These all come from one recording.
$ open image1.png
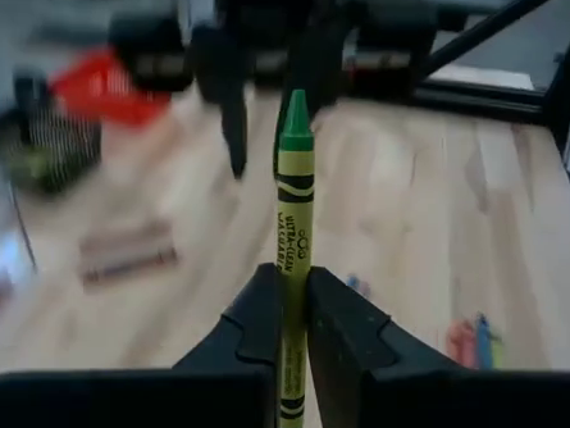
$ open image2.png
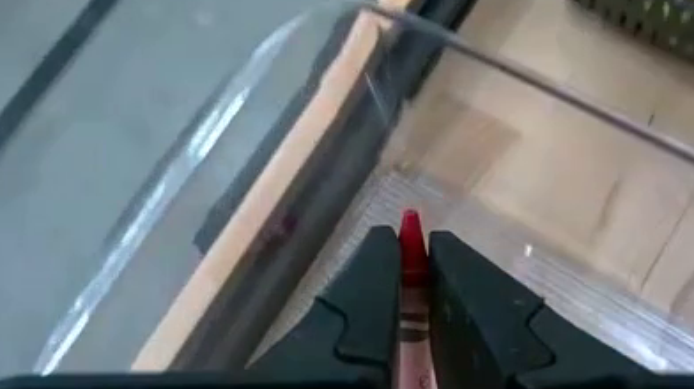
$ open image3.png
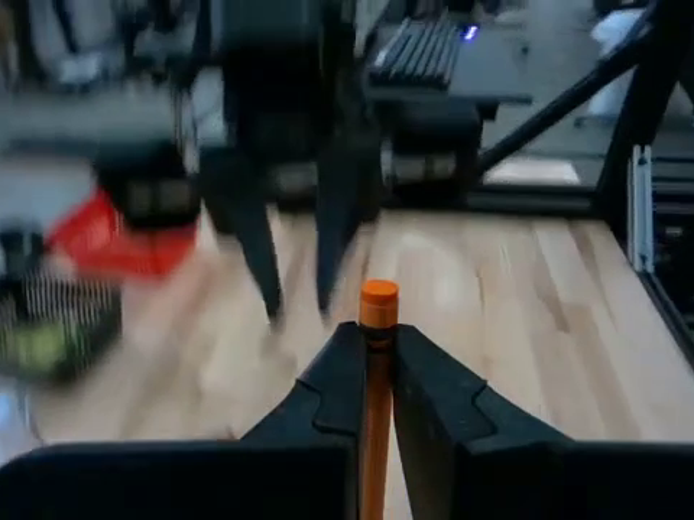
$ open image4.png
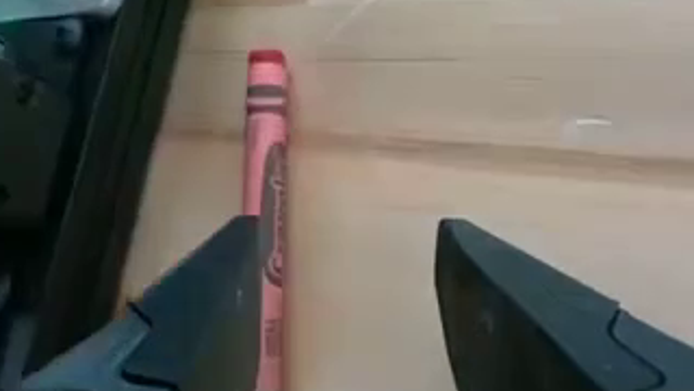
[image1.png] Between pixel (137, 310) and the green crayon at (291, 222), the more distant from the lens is pixel (137, 310).
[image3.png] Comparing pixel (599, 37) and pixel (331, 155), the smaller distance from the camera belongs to pixel (331, 155).
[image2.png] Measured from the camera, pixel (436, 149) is 24 centimeters away.
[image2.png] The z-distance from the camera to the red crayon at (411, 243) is 10 centimeters.
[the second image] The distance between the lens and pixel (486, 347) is 7 centimeters.
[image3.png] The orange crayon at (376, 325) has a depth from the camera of 10 centimeters.
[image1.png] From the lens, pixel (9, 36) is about 298 centimeters away.
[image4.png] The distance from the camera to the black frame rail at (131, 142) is 16 centimeters.
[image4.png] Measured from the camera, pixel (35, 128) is 13 centimeters away.
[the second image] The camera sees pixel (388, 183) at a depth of 24 centimeters.
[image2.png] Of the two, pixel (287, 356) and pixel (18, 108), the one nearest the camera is pixel (287, 356).
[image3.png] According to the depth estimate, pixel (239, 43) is 19 centimeters from the camera.
